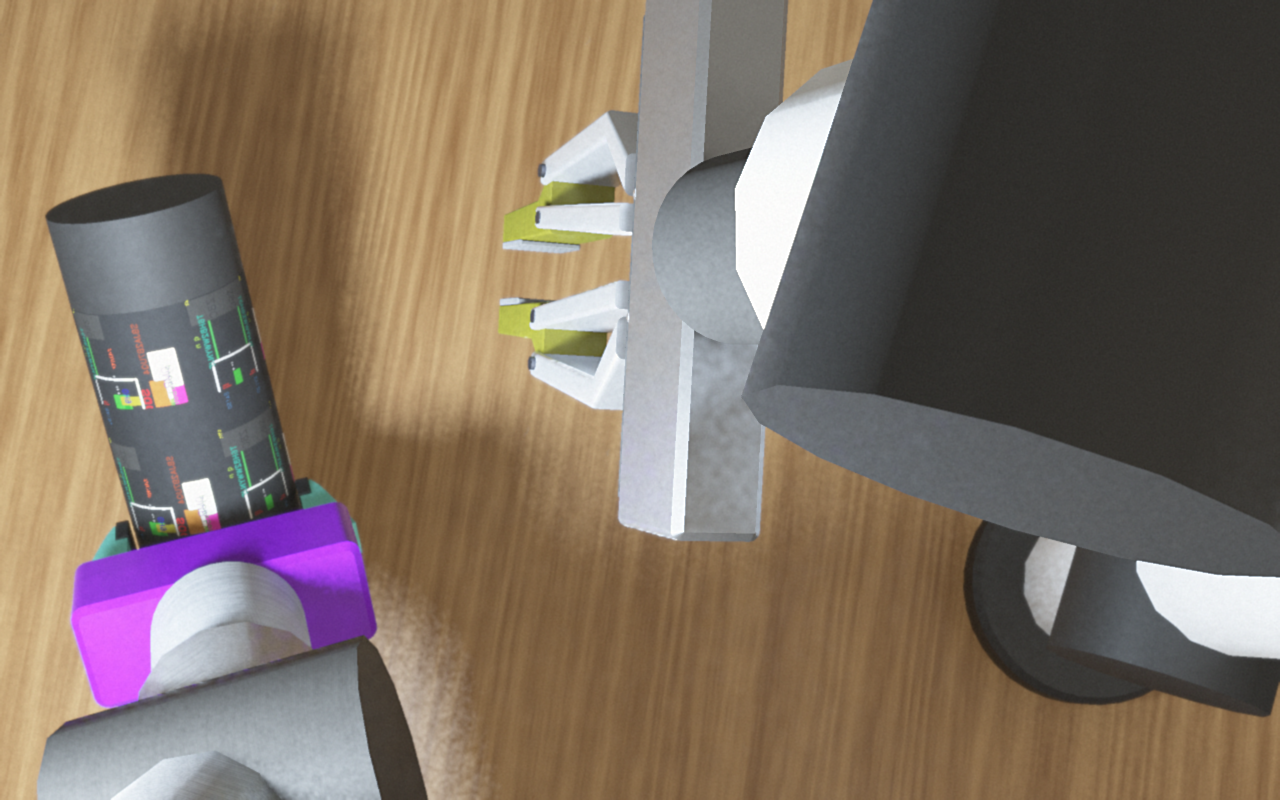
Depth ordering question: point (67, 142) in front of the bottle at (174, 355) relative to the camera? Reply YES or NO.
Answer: NO.
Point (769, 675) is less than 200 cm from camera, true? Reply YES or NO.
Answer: YES.
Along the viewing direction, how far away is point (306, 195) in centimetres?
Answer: About 93.5 cm.
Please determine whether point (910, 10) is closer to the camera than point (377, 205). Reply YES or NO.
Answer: YES.
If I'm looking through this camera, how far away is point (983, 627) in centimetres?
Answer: About 86.1 cm.
